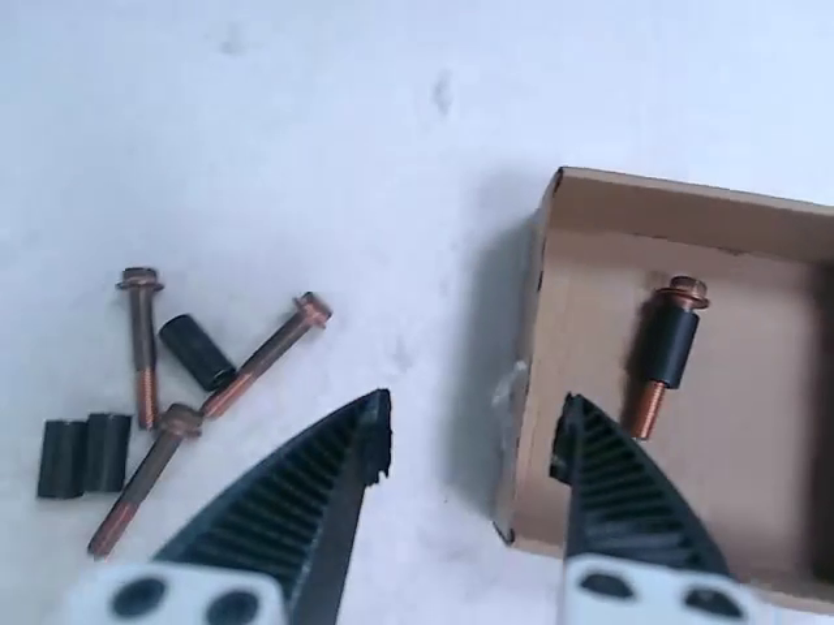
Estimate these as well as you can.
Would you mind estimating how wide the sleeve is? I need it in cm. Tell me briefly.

Something like 1.6cm.

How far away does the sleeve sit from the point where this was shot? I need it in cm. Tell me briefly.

Its depth is about 25.6cm.

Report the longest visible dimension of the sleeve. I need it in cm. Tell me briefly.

3.6cm or so.

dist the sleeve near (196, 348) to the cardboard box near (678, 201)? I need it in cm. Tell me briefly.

Roughly 21.0cm in a straight line.

